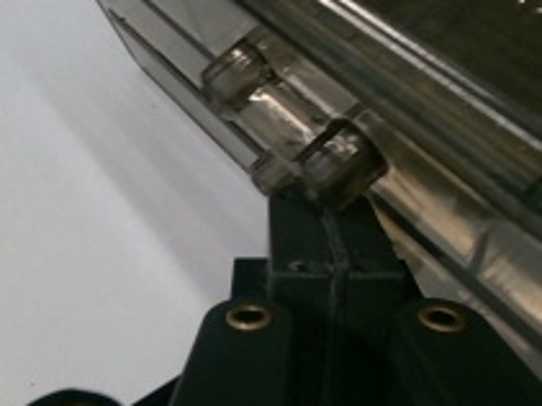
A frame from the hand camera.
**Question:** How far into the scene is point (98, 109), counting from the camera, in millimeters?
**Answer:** Roughly 217mm.

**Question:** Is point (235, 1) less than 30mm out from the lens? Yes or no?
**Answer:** no

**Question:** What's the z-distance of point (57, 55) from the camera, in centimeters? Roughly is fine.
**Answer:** Close to 24cm.

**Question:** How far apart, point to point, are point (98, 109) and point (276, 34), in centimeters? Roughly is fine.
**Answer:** Somewhere around 16cm.

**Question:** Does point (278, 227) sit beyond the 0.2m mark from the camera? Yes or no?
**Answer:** no

